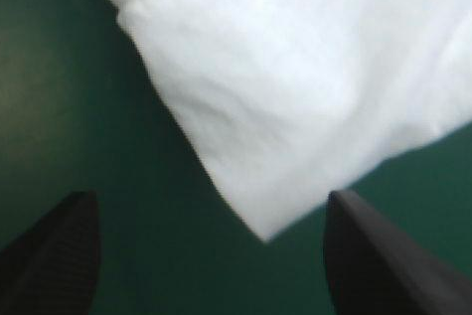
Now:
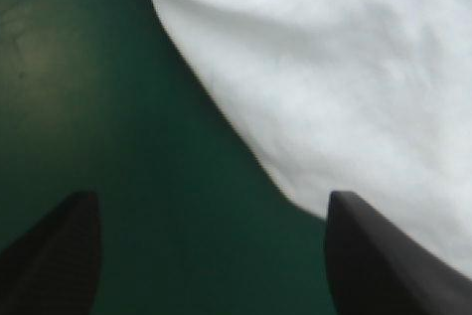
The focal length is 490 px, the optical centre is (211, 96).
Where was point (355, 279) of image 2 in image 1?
on the gripper
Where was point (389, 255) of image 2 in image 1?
on the gripper
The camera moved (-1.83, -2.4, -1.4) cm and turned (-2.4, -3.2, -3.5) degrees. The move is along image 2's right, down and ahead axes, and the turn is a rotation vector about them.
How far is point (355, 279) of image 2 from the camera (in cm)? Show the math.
Match in image 1: it moves with the camera, so can't triangulate
Estimated depth ≈ 9.9 cm
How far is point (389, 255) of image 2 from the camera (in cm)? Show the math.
Match in image 1: it moves with the camera, so can't triangulate
Estimated depth ≈ 8.6 cm
